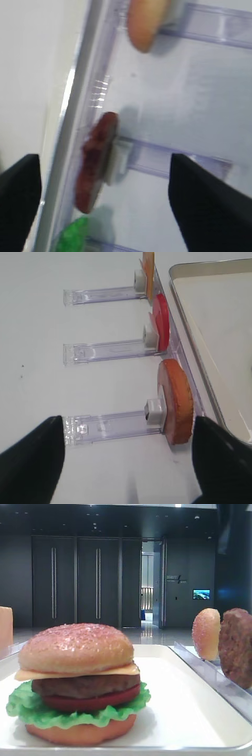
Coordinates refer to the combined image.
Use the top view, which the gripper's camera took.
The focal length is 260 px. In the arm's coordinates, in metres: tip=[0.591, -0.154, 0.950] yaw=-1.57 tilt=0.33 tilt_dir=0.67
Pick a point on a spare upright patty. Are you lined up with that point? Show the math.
Spare upright patty: at (96, 163)
Where the gripper would land: (134, 123)
Error right in the image ≈ -0.021 m
Error up in the image ≈ -0.019 m
Image right, in the arm's axes = (cos(yaw), sin(yaw)) = (cos(-1.57), sin(-1.57)) = (0.001, -1.000)
Image up, in the arm's axes = (-sin(yaw), cos(yaw)) = (1.000, 0.001)
Move = error right * image right + error up * image up = -0.021 * (0.001, -1.000) + (-0.019) * (1.000, 0.001) = (-0.019, 0.021) m
Goal = tip + move = (0.591, -0.154) + (-0.019, 0.021) = (0.572, -0.133) m
Distance to move = sqrt((-0.019)^2 + 0.021^2) = 0.028 m
Lined up (within 0.02 m)? 0.028 >= 0.02, so no
